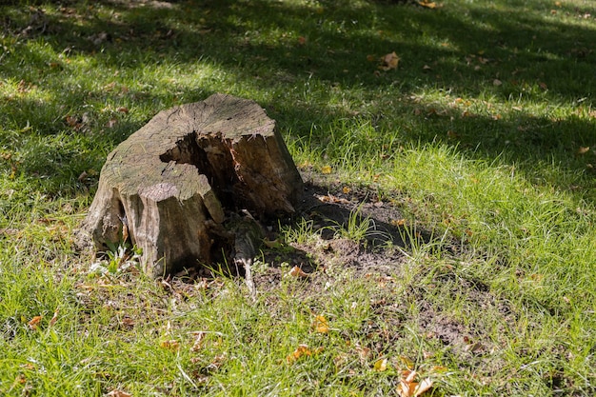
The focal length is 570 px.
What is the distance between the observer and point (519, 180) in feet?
13.3

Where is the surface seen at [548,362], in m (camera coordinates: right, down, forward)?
(1.10, 0.72, 2.52)

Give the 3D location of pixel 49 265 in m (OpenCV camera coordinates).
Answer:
(-1.37, 0.37, 3.15)

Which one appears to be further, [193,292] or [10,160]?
[10,160]

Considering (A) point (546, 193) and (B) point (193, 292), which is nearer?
(B) point (193, 292)

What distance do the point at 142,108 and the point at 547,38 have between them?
560cm

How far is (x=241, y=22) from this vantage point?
23.5 ft

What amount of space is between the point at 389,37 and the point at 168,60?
9.13ft

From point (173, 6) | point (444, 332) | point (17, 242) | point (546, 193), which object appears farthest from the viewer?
point (173, 6)

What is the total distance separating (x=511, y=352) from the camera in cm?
254

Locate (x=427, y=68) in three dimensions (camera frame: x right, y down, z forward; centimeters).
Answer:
(141, -143, 628)

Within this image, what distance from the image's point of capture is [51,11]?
7.04m

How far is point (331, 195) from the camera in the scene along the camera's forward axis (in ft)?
12.8

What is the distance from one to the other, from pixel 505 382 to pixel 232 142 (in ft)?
6.12

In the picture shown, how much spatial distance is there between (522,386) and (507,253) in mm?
973

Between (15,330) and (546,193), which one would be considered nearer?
(15,330)

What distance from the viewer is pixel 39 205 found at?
3.64 m

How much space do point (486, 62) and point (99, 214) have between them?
16.6 ft

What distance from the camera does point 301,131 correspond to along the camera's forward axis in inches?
186

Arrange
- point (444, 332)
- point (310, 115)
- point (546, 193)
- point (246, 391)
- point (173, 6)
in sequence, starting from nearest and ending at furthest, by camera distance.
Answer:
1. point (246, 391)
2. point (444, 332)
3. point (546, 193)
4. point (310, 115)
5. point (173, 6)

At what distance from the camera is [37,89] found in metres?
5.11

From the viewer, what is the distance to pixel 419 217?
3.62 m

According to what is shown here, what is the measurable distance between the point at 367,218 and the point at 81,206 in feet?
5.88
